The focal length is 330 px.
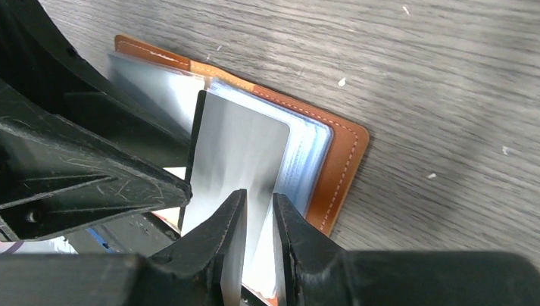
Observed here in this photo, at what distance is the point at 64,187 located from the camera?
5.56 inches

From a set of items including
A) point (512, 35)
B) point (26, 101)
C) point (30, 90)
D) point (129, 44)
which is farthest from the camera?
point (129, 44)

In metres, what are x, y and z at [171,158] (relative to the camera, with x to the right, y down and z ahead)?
(-0.055, 0.003, 0.180)

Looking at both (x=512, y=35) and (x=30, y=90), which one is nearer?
(x=512, y=35)

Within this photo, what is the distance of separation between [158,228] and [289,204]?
14.3 cm

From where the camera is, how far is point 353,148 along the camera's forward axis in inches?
5.22

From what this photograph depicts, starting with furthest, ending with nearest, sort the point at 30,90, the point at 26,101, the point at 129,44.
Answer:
the point at 129,44 > the point at 30,90 > the point at 26,101

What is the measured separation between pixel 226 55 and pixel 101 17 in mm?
121

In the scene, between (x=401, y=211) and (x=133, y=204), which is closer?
(x=401, y=211)

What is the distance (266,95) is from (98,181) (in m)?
0.086

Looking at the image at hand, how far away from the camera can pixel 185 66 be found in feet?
0.586

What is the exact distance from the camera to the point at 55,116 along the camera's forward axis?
5.20 inches

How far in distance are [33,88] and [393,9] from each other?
16.1 centimetres

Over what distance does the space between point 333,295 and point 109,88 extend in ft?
0.524

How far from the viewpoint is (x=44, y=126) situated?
12.6 centimetres

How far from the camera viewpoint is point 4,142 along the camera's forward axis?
133 mm

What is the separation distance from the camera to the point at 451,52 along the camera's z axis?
110mm

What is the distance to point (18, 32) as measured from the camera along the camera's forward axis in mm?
140

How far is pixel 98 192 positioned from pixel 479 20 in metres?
0.166

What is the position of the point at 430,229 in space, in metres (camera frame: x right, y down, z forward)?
(0.060, 0.029, 0.123)

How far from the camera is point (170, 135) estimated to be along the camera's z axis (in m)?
0.172

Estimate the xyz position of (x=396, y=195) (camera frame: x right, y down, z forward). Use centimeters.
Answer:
(4.9, 1.7, 12.8)

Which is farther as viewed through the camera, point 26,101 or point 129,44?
point 129,44
